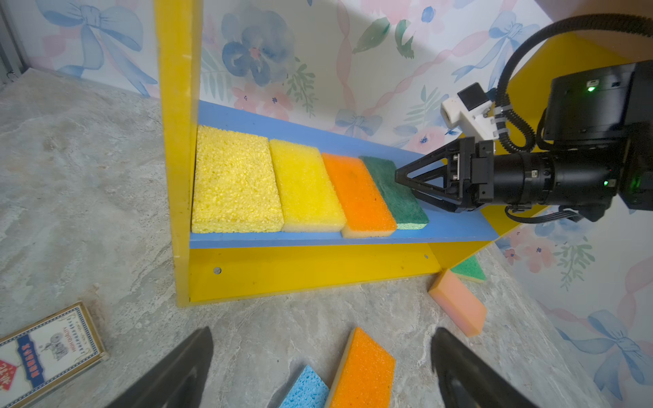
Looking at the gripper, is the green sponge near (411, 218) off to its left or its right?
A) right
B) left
A) right
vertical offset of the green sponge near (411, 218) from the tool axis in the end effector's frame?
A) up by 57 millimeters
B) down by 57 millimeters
B) down by 57 millimeters
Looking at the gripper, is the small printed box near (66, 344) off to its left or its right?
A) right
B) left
B) left
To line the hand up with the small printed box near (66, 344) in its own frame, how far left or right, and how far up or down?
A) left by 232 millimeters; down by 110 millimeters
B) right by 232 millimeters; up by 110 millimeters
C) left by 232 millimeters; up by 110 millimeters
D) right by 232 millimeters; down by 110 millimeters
A) left by 232 millimeters; down by 110 millimeters
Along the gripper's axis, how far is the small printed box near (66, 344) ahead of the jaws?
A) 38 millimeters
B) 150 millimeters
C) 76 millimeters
C) 76 millimeters
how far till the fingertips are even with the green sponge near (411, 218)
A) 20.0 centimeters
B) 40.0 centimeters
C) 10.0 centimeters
A) 20.0 centimeters
